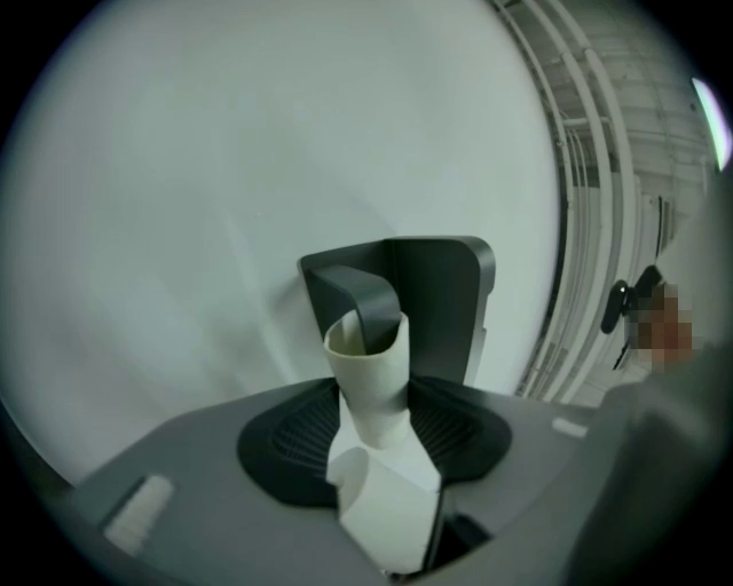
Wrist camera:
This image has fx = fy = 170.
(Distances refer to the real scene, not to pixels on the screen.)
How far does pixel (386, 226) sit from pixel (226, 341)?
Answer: That's roughly 157mm.
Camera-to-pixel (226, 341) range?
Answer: The camera is 106mm from pixel (226, 341).
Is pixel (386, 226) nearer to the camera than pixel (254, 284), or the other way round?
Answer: Pretty sure it's pixel (254, 284).
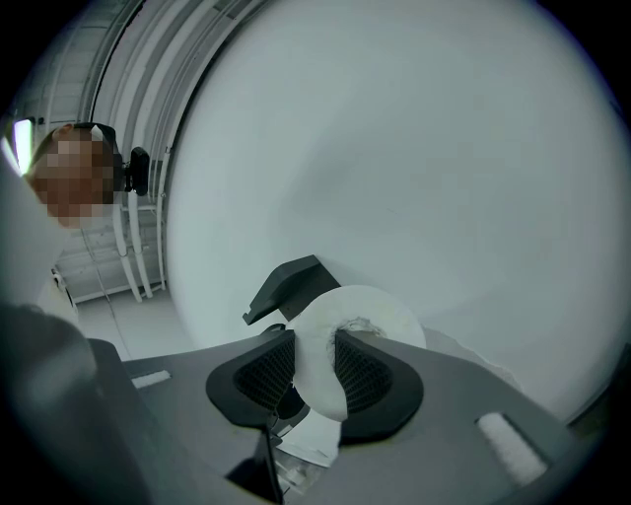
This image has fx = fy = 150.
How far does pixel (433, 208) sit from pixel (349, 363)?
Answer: That's roughly 190mm.
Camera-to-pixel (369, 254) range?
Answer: The camera is 203mm from pixel (369, 254).
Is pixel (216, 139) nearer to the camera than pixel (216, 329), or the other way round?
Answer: Pretty sure it's pixel (216, 139).
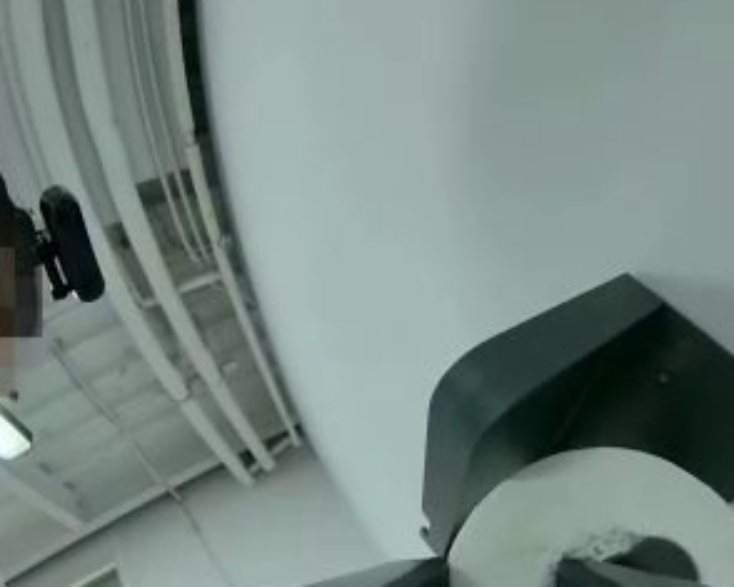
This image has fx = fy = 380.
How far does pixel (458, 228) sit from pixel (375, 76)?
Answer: That's roughly 103mm.
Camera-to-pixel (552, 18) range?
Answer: The camera is 105mm from pixel (552, 18).
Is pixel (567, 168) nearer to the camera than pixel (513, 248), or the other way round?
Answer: Pretty sure it's pixel (567, 168).
